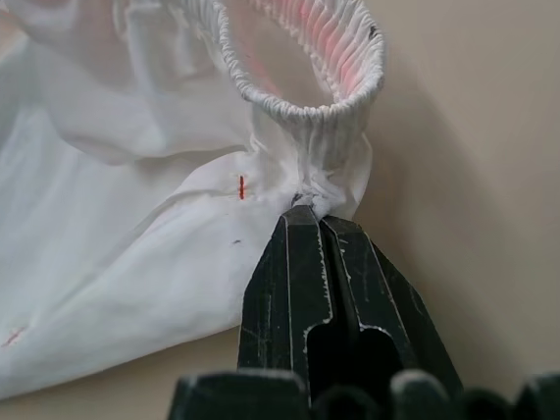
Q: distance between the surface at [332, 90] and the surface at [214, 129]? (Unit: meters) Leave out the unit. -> 0.05
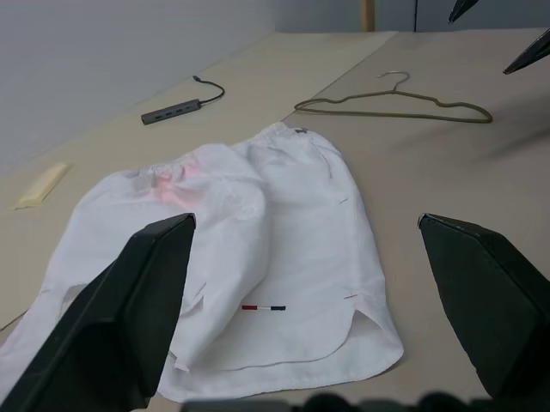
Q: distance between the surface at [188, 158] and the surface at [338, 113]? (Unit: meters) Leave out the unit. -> 0.23
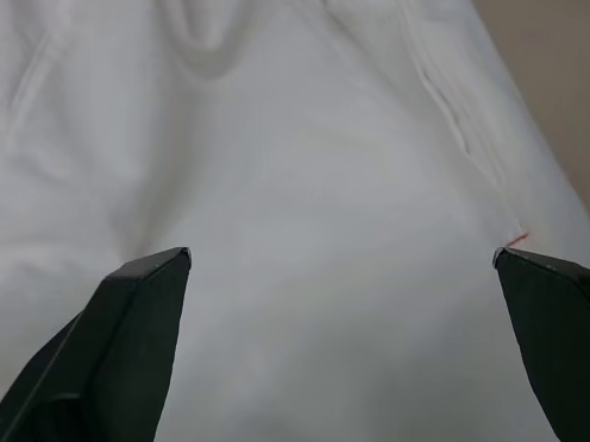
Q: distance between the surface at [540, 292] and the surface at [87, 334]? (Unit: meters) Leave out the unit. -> 0.08
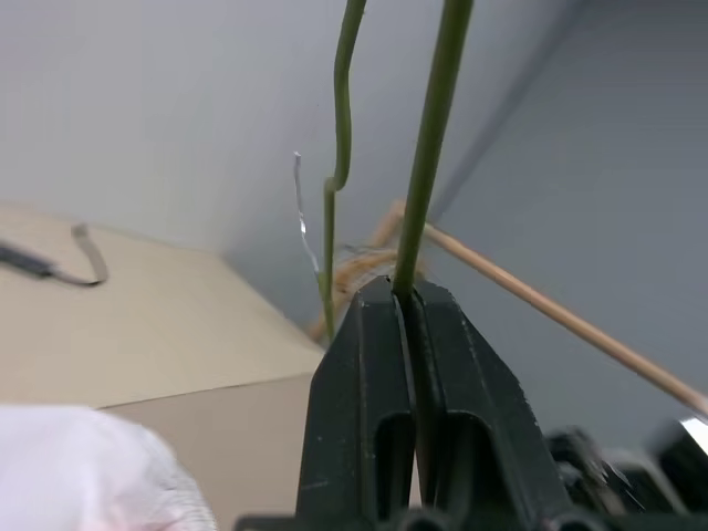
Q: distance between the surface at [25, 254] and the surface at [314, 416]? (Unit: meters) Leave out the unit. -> 0.53
